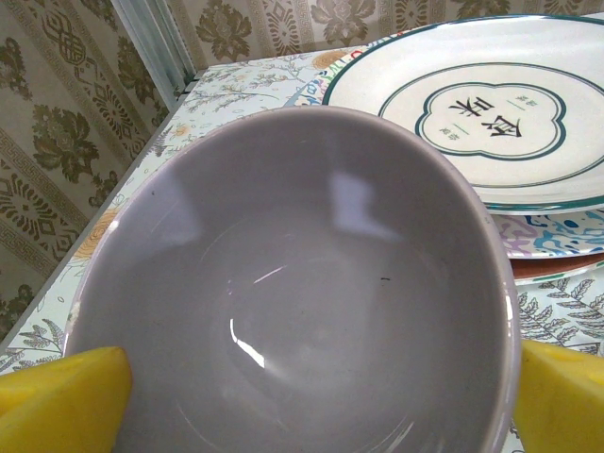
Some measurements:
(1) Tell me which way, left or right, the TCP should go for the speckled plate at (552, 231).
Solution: Pretty sure it's right.
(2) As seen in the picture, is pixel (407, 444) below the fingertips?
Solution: Yes.
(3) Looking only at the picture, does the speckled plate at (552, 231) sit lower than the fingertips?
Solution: No.
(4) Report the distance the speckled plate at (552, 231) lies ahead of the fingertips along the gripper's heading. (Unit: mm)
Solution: Estimated 76 millimetres.
